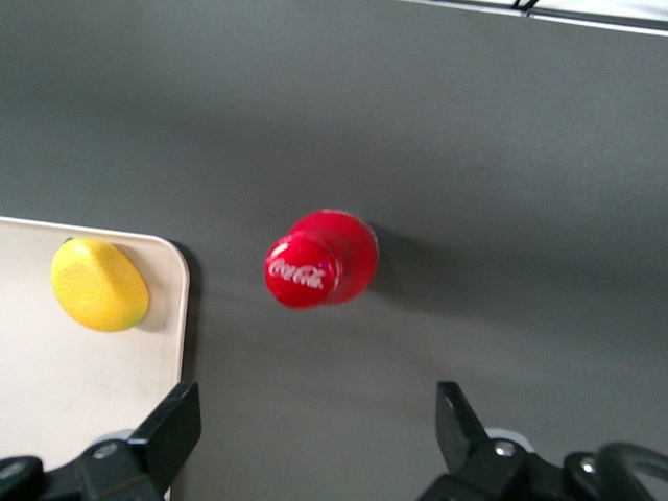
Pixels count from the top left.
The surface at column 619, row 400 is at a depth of 315 mm.
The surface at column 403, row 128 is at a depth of 316 mm.
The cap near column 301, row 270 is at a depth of 143 mm.
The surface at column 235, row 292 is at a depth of 336 mm.
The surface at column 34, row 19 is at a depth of 336 mm.
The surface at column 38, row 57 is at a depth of 338 mm.
